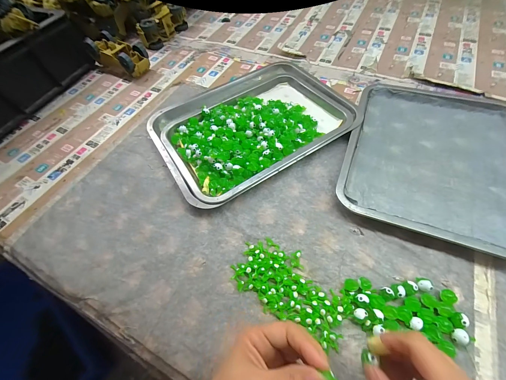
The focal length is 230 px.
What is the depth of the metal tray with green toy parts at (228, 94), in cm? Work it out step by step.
Opposite edges: (185, 199), (353, 103)
Physical size ≈ 36.9 cm
Size in pixels = √((353 - 185)² + (199 - 103)²) = 193 px
Depth = focal length · physical size / size in pixels = 230 · 36.9 / 193 = 44.0 cm
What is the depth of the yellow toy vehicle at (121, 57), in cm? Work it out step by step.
Opposite edges: (84, 46), (149, 61)
Physical size ≈ 16.7 cm
Size in pixels = √((149 - 84)² + (61 - 46)²) = 67 px
Depth = focal length · physical size / size in pixels = 230 · 16.7 / 67 = 57.3 cm
